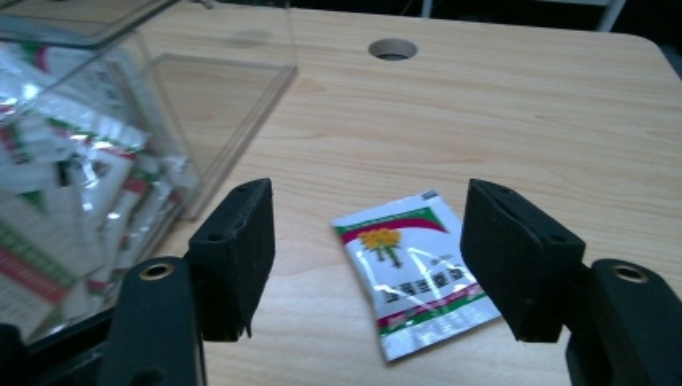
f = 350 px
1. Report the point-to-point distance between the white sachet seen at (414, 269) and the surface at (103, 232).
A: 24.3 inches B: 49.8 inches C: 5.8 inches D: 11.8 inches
C: 5.8 inches
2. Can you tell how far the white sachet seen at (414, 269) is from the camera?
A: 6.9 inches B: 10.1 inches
A: 6.9 inches
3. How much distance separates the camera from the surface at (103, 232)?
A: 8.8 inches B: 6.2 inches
B: 6.2 inches
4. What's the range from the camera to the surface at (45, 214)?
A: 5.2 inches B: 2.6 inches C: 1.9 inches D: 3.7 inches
A: 5.2 inches
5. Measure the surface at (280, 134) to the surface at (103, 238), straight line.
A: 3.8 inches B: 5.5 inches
B: 5.5 inches
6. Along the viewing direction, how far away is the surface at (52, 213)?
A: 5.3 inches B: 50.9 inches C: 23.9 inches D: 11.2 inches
A: 5.3 inches
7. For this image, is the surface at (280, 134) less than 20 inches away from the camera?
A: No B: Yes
B: Yes
